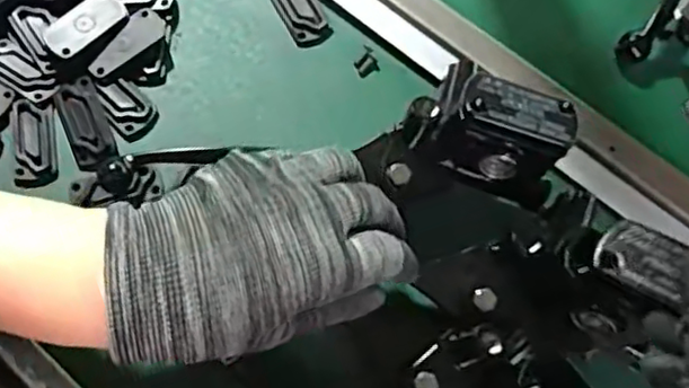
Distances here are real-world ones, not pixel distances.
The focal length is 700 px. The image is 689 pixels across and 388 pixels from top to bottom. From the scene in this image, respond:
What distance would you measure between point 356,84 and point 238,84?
67 millimetres

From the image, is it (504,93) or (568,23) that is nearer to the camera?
(504,93)

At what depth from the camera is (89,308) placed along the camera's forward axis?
0.267 m

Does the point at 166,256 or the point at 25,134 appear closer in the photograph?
the point at 166,256

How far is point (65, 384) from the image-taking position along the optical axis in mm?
333

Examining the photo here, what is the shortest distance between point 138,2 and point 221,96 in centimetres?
7.2

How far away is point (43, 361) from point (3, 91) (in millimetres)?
148

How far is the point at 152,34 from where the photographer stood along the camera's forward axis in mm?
377

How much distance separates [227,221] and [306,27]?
172 millimetres

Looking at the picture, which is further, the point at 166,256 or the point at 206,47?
the point at 206,47

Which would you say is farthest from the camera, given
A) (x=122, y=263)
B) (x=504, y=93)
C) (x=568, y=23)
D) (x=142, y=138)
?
(x=568, y=23)

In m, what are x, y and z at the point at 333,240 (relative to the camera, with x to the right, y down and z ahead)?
(-0.005, 0.017, 0.269)

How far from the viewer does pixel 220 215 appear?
269 millimetres

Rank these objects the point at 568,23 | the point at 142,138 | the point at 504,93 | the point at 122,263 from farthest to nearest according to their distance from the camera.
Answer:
the point at 568,23 > the point at 142,138 > the point at 504,93 > the point at 122,263

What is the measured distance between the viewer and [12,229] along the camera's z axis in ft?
0.881

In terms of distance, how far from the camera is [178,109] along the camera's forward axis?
1.253 feet

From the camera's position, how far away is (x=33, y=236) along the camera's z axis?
0.271 meters

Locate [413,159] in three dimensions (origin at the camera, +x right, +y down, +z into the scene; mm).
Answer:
(32, -18, 356)

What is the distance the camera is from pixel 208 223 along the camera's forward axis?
0.882 ft

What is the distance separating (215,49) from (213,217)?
15.9cm

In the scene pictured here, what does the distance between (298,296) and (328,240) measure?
24 millimetres

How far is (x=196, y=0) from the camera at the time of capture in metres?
0.400

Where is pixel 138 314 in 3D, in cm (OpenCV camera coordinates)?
(-7.8, 4.5, 25.8)
